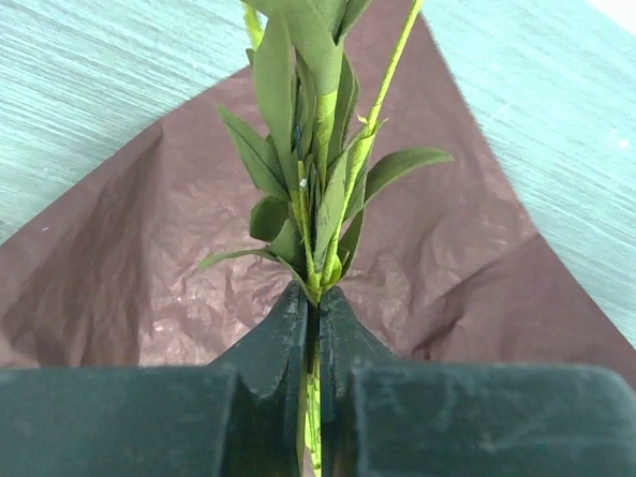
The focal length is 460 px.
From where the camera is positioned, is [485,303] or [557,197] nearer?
[485,303]

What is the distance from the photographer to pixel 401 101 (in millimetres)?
401

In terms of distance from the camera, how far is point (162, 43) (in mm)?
341

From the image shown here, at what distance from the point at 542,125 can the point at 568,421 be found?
482 millimetres

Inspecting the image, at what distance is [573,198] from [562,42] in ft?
0.51

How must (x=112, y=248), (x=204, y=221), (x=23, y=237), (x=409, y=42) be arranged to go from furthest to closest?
(x=409, y=42) → (x=204, y=221) → (x=112, y=248) → (x=23, y=237)

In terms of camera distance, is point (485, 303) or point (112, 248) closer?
point (112, 248)

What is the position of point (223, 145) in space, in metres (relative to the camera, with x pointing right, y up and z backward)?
(-0.073, 0.072, -0.359)

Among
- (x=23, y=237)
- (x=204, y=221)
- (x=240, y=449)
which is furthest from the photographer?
(x=204, y=221)

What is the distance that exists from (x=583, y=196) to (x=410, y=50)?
24.3 centimetres

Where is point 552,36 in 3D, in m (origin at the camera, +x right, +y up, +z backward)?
(0.226, 0.194, -0.442)

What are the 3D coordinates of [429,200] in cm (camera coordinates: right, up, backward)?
(10.1, 3.4, -42.0)

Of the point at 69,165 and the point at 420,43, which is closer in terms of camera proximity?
the point at 69,165

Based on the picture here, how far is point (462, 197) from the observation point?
0.43 metres

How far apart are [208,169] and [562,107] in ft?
1.15

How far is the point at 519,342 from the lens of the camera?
15.89 inches

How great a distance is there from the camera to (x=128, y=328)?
33.8cm

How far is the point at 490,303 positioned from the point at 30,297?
361 millimetres

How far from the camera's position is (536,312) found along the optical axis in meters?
0.41

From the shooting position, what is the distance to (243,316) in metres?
0.38

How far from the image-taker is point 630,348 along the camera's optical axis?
0.38 metres

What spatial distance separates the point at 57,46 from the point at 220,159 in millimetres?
135

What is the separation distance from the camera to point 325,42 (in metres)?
0.10
